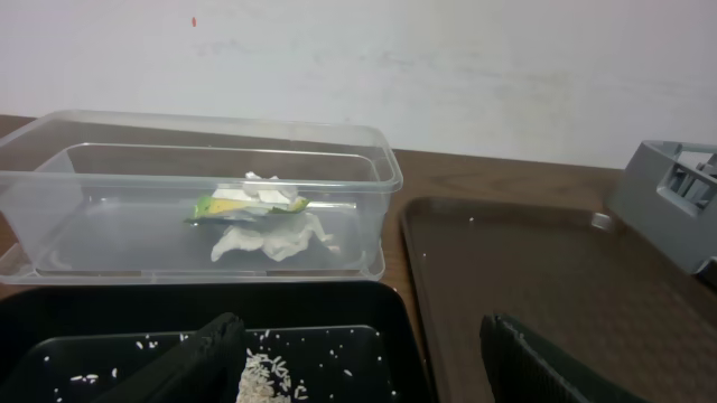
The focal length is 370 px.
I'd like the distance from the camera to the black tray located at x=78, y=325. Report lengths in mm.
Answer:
256 mm
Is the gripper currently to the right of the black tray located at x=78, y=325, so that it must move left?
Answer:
yep
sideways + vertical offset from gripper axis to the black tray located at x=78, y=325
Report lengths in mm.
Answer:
left by 201 mm; down by 119 mm
